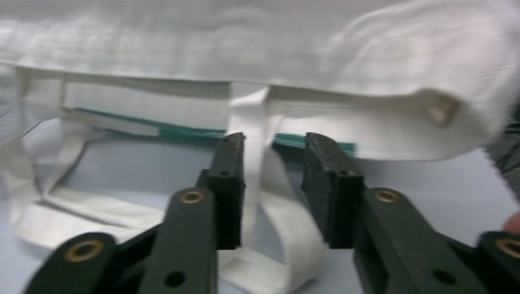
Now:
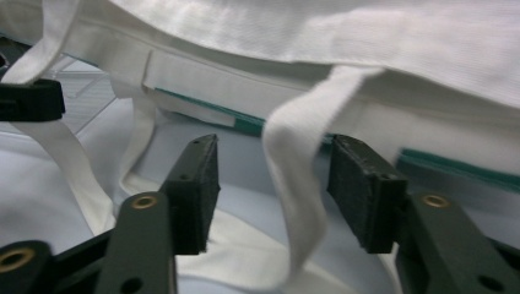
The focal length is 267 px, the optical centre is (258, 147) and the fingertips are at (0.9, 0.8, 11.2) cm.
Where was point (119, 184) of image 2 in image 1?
[45, 195]
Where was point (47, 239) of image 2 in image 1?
out of view
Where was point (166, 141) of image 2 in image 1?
[96, 154]
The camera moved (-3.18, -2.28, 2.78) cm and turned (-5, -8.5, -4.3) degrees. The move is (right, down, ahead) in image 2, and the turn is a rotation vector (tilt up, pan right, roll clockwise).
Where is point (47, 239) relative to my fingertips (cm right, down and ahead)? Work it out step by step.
Same point in image 1: out of view, so can't triangulate
Estimated depth ≈ 21.4 cm
Right of the camera ≈ -17.1 cm
Down from the camera ≈ 7.5 cm
Offset = (right, down, depth) - fingertips = (-17.1, 7.5, 21.4) - (0.9, 0.8, 11.2) = (-18.0, 6.7, 10.2) cm
Would closing now pinch that exact spot? no
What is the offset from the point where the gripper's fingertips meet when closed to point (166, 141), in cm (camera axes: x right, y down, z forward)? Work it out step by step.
Same point in image 1: (96, 154)
Lens distortion: small
Without the rotation = (96, 154) rotated by (5, 8.5, 4.3) degrees = (146, 121)
Parallax in x = 146 - 166 = -20 px
Pixels from centre = 146 - 258 = -112 px
Depth = (focal length · move right - pixels from centre · move ahead) / parallax = (267 · (-3.18) - (-112) · 2.78) / (-20) = (-849.06 - (-311.36)) / (-20) = -537.7 / (-20) = 26.9 cm
Right of the camera = (x - centre x) · depth / focal length = (166 - 258) · 26.9 / 267 = -9.3 cm
Down from the camera = (y - centre y) · depth / focal length = (141 - 147) · 26.9 / 267 = -0.6 cm
Offset = (right, down, depth) - fingertips = (-9.3, -0.6, 26.9) - (0.9, 0.8, 11.2) = (-10.2, -1.4, 15.7) cm
Would closing now pinch that exact spot? no
